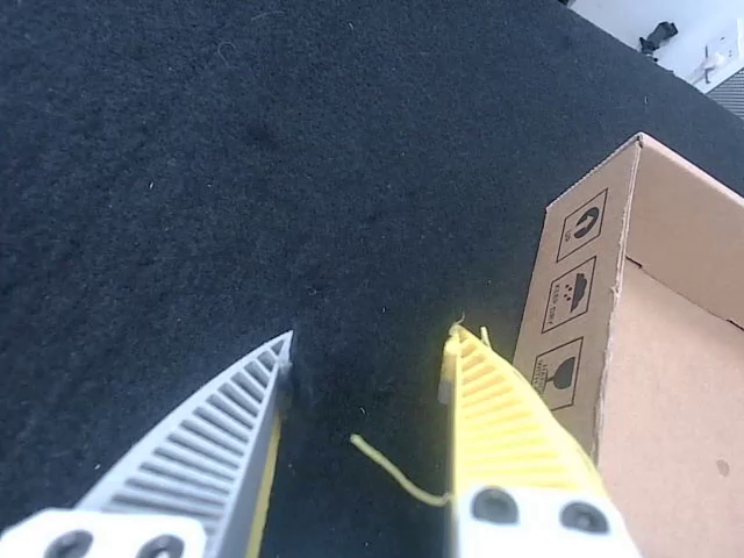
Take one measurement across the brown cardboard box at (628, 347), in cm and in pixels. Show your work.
True span ≈ 12.5 cm
Opposite edges: (628, 142), (628, 523)
Apparent span = 523 − 142 = 381 px
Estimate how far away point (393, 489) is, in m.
0.163
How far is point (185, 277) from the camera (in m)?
0.168
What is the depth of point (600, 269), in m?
0.160
